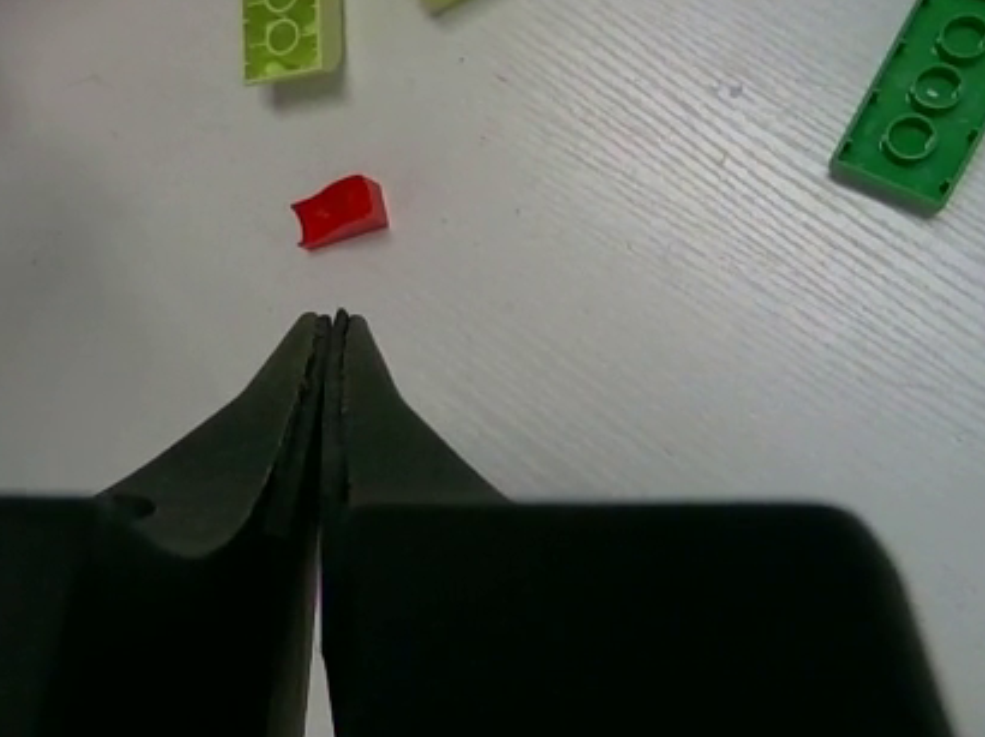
If a gripper meant to grasp the rightmost of the small green brick seen at 294,3 or the small dark green lego seen at 966,37 in the image slipped onto the other one, which did it end up grasping?
The small green brick

From the viewpoint of someone facing the lens, which side is the small green brick seen at 294,3 on when compared to the small dark green lego seen at 966,37, left or right?
Right

